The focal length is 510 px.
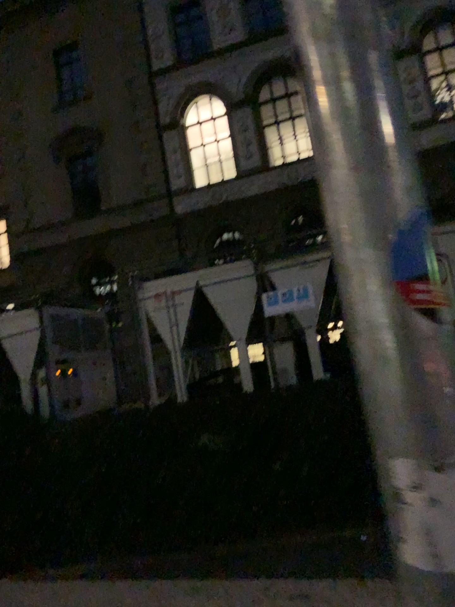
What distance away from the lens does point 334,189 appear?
38 centimetres

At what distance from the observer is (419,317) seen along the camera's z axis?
0.35 metres

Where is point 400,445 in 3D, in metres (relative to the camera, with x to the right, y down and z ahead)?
(0.12, 0.10, 0.35)

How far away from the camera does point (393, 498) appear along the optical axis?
14.1 inches

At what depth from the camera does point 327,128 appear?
38 centimetres

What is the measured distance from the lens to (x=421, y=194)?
0.37m

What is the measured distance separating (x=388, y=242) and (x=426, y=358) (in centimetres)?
8

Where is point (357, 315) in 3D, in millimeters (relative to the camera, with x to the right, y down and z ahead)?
(99, 14, 380)

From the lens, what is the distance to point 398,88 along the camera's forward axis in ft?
1.24

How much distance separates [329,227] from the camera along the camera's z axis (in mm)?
398

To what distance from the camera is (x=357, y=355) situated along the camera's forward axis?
385mm

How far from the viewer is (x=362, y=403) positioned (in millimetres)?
391

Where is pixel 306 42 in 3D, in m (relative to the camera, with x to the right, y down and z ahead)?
(0.06, -0.20, 0.41)

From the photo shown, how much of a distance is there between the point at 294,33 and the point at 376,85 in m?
0.10
